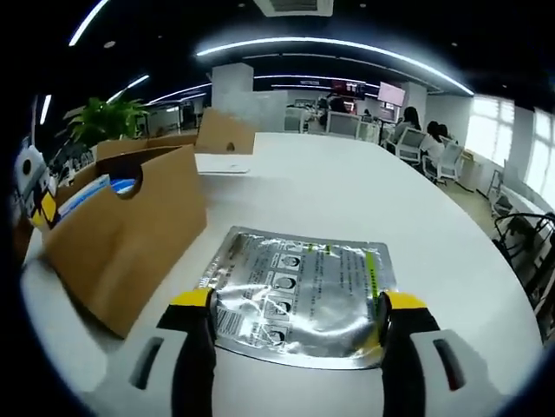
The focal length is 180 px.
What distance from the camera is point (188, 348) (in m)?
0.050

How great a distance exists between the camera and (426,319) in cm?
6.1

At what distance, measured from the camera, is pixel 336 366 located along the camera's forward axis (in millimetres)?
80

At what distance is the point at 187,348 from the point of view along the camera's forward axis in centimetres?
4.9
